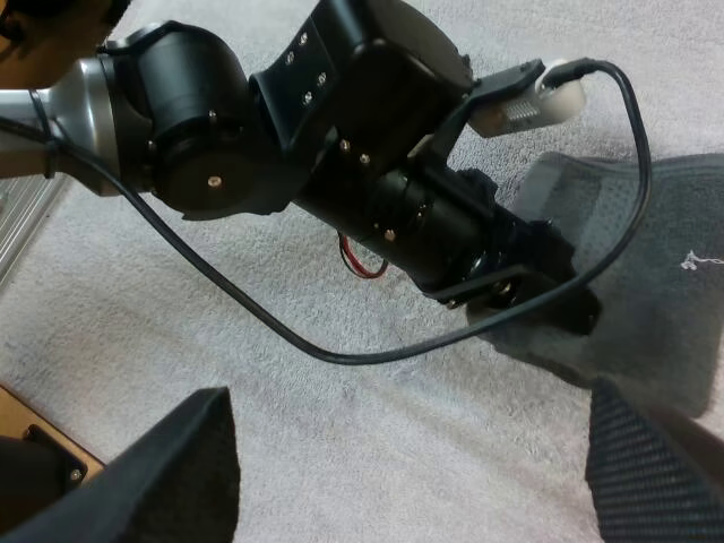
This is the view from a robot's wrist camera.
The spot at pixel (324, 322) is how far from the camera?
It's about 20.0 in away.

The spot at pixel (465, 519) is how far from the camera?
It's about 17.0 in away.

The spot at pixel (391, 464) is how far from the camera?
It's about 18.1 in away.

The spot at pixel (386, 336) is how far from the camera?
It's about 19.1 in away.

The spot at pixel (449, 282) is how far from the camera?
It's about 14.7 in away.

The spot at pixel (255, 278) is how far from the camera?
It's about 21.4 in away.

